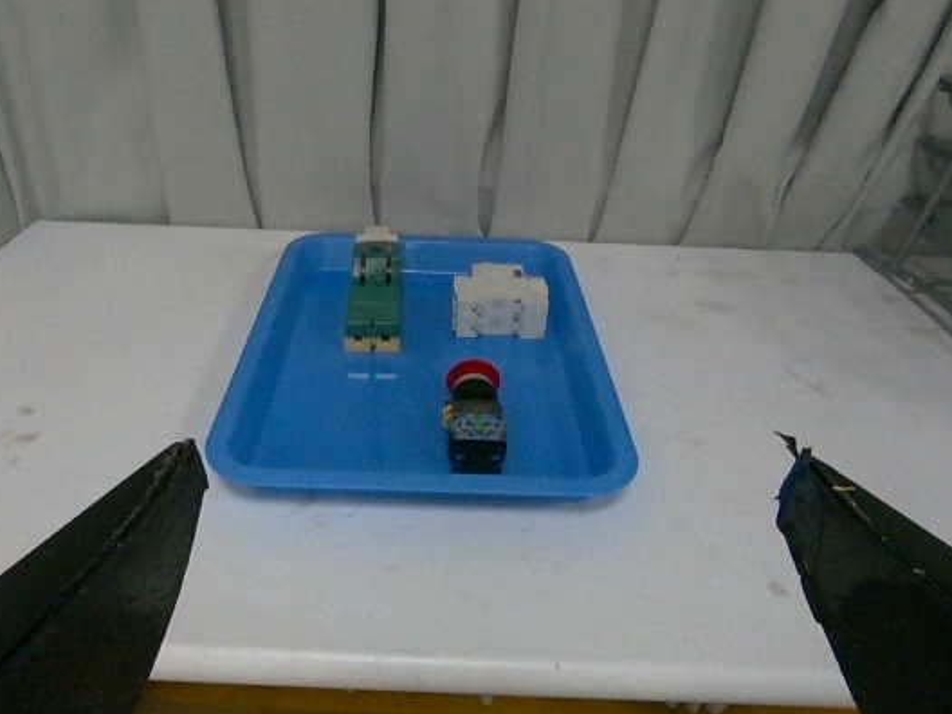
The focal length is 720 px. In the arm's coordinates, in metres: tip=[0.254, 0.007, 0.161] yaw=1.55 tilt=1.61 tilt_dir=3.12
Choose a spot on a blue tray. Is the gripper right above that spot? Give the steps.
Blue tray: pixel (318, 417)
Going straight down, the gripper lands: below the image
Gap right in the image ≈ -0.070 m
Gap up in the image ≈ 0.327 m
Image right, in the arm's axes = (cos(yaw), sin(yaw)) = (cos(1.55), sin(1.55)) = (0.021, 1.000)
Image up, in the arm's axes = (-sin(yaw), cos(yaw)) = (-1.000, 0.021)
Move = gap right · image right + gap up · image up = -0.070 · (0.021, 1.000) + 0.327 · (-1.000, 0.021) = (-0.328, -0.063) m
New position = tip + move = (0.254, 0.007) + (-0.328, -0.063) = (-0.074, -0.056) m
Distance to move = √((-0.328)² + (-0.063)²) = 0.334 m
Lined up (within 0.02 m)? 0.334 ≥ 0.02, so no
